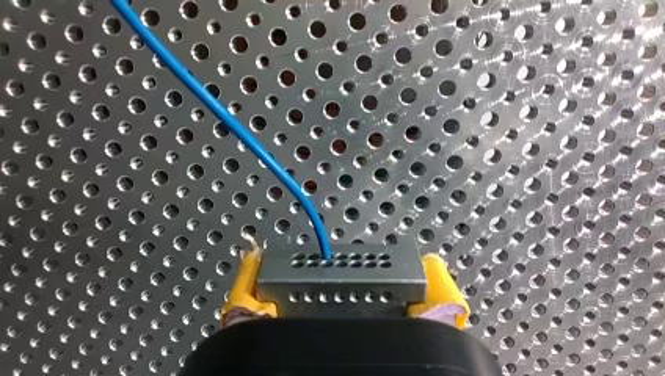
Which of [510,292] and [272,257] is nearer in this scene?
[272,257]

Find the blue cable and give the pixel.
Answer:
(226,116)

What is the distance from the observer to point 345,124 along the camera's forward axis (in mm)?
251

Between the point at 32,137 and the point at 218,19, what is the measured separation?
0.121 meters

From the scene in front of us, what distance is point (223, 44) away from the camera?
0.783ft

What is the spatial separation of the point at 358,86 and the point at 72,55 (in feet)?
0.480

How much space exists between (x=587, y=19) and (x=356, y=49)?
11.4 cm

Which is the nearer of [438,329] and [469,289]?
[438,329]

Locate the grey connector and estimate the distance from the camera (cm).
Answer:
[341,268], 12.6 cm

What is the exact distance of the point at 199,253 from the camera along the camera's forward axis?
27.9 centimetres

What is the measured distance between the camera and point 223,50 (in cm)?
23.9

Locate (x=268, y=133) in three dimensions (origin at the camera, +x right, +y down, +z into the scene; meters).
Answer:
(-0.035, -0.036, 0.253)

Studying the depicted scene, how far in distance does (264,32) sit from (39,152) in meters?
0.140

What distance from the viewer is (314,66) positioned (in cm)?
24.1

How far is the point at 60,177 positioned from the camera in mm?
263

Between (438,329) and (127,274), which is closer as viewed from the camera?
(438,329)

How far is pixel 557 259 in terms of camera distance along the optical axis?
276 mm

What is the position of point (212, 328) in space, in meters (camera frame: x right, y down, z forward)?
(-0.077, 0.080, 0.299)

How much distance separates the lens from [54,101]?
249 millimetres
